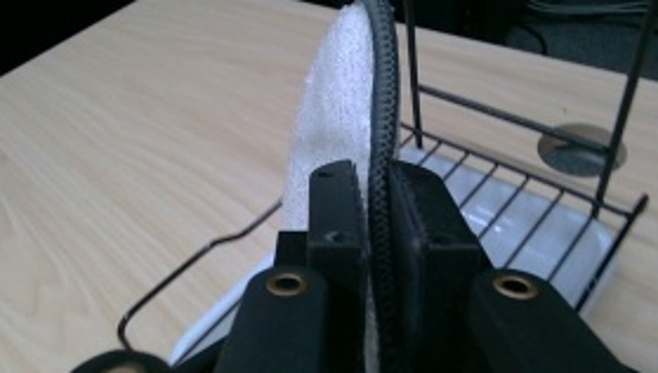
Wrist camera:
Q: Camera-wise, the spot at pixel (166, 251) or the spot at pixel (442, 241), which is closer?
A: The spot at pixel (442, 241), it seems.
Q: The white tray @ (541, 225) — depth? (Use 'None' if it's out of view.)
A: The camera is 25.0 centimeters from the white tray @ (541, 225).
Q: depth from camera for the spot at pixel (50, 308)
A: The depth is 30.4 centimeters.
